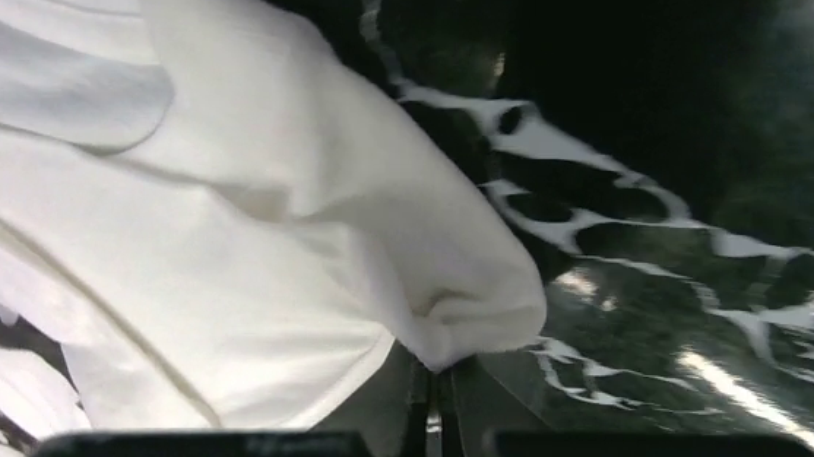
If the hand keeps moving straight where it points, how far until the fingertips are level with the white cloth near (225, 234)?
0.015 m
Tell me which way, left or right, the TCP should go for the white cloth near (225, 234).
Left
